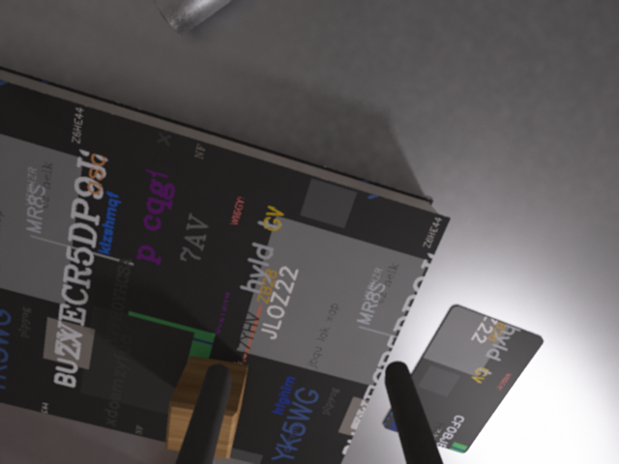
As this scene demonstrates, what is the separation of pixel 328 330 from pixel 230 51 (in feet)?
0.41

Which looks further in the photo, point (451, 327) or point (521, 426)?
point (521, 426)

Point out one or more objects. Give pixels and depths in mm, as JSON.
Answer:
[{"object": "block", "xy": [189, 397], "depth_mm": 169}, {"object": "book", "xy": [193, 273], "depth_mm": 180}, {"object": "card", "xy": [468, 375], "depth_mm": 228}]

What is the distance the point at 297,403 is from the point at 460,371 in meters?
0.09

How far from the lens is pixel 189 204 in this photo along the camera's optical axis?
0.556 ft

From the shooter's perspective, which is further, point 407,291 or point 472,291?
point 472,291

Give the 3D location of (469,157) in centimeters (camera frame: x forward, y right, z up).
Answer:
(18.9, 7.2, 3.4)

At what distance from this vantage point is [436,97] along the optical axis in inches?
7.09

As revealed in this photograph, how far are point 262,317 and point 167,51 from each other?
4.71 inches

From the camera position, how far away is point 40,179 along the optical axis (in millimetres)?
167

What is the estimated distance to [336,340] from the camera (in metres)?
0.19

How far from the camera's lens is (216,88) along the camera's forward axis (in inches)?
7.09

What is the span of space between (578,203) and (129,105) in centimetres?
20.7

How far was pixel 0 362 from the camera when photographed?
0.646 ft

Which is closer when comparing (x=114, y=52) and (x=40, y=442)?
(x=114, y=52)

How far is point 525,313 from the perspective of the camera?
0.707ft

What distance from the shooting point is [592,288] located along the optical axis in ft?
0.69

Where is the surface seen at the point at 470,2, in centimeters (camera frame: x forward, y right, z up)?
(16.8, 6.4, 9.1)
